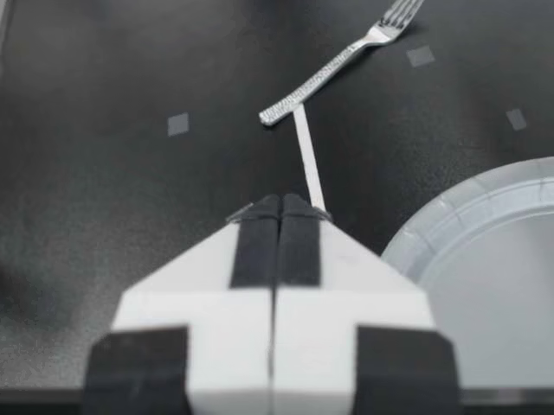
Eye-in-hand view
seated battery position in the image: can't see any seated battery
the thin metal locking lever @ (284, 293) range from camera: thin metal locking lever not found
pixel of the fork: (338, 65)
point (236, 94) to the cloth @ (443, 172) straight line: not found
straight-line distance the plate @ (449, 226) to point (440, 215): 10 mm
